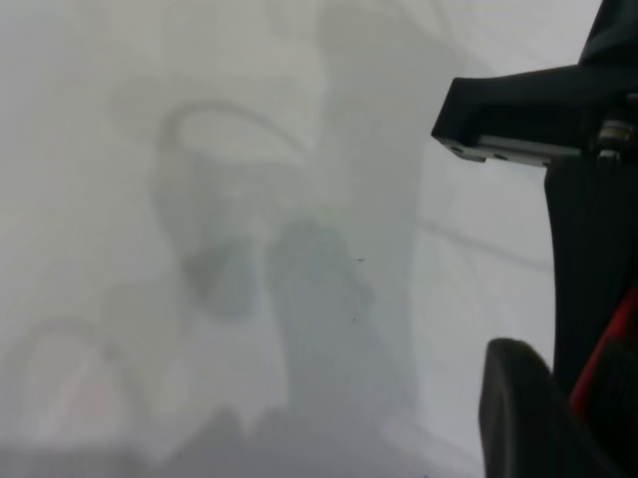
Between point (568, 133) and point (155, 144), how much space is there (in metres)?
0.16

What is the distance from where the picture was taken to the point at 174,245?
9.20 inches

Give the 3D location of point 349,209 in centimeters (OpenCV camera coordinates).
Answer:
(1.1, -1.7, 27.7)

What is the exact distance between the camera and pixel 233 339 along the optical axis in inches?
9.12

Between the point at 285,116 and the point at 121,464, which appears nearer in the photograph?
the point at 121,464

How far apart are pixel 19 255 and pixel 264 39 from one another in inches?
5.86

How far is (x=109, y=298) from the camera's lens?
0.22 metres

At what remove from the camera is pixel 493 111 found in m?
0.16

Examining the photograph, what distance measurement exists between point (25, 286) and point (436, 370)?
166 mm

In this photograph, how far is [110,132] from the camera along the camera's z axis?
23.9 cm

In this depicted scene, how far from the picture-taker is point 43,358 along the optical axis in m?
0.20

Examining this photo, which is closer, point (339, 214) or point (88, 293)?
point (88, 293)

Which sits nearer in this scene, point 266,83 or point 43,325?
point 43,325

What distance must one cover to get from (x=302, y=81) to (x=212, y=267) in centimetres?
10.7

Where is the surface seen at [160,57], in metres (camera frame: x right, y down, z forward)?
(-0.070, -0.080, 0.261)

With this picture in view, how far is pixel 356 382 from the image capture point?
0.816ft

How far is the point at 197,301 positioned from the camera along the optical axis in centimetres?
23.0

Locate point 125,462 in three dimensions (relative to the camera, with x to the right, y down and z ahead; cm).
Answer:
(-6.6, 7.1, 20.2)

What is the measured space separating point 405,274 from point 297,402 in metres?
0.08

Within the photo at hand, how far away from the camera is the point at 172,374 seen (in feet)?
0.71
